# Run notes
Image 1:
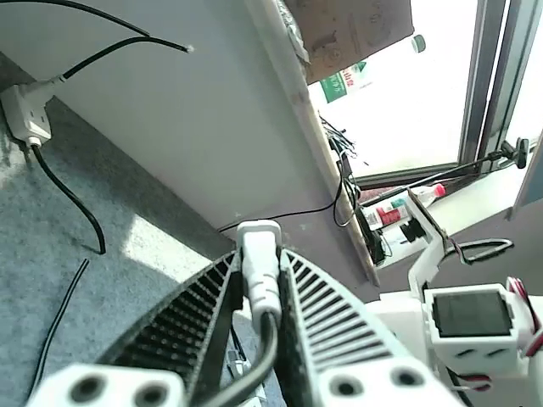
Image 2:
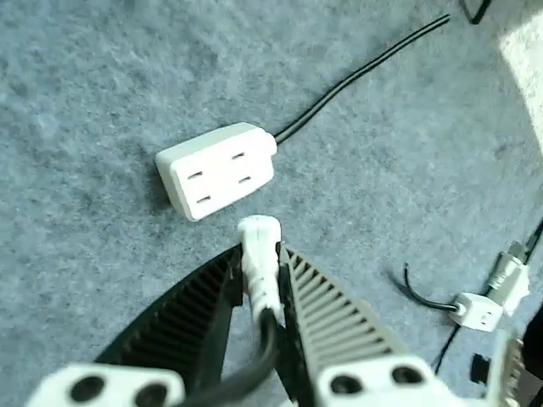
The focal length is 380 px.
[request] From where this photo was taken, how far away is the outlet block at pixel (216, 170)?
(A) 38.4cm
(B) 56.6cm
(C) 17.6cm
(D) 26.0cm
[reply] C
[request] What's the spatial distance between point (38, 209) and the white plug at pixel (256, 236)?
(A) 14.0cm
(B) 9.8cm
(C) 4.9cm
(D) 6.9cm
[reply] B
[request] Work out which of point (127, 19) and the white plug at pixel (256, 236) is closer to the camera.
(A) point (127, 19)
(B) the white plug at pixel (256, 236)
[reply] B
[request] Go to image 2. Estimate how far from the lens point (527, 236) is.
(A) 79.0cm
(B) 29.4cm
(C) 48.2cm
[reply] C
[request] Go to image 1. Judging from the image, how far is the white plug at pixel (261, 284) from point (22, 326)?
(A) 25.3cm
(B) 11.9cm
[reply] A
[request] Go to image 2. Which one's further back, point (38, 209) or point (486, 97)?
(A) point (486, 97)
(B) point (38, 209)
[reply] A
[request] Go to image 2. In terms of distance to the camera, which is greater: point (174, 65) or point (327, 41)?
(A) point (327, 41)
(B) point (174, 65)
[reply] A
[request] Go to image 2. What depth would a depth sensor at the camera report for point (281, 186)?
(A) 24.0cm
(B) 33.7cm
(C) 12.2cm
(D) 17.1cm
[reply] A
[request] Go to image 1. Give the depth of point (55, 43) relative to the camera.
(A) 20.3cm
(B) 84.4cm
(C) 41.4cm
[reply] C
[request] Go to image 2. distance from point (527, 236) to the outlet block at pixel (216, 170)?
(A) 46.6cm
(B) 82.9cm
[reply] A
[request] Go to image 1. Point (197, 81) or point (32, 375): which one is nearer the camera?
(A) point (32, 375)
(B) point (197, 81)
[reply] A
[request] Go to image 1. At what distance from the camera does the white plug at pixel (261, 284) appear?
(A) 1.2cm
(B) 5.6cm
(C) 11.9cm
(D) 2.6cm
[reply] C
